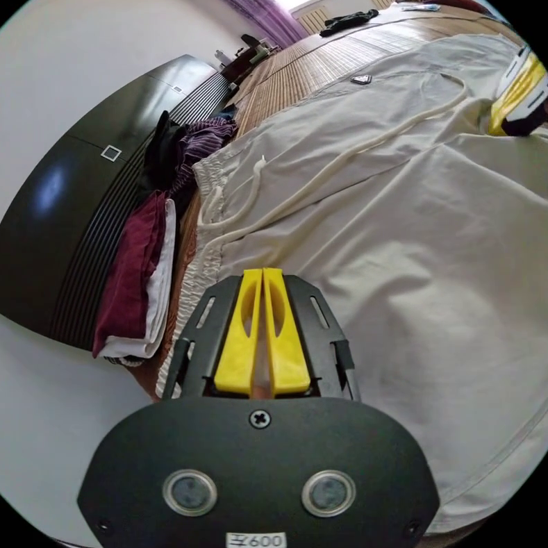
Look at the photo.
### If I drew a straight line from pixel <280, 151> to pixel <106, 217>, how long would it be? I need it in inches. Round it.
Around 42 in.

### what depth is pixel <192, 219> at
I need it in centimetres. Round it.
About 60 cm.

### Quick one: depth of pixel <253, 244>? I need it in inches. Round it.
About 12 in.

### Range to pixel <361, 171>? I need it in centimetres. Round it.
It's 23 cm away.

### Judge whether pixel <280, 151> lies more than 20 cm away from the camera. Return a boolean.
True

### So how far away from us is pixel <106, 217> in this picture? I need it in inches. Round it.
About 32 in.

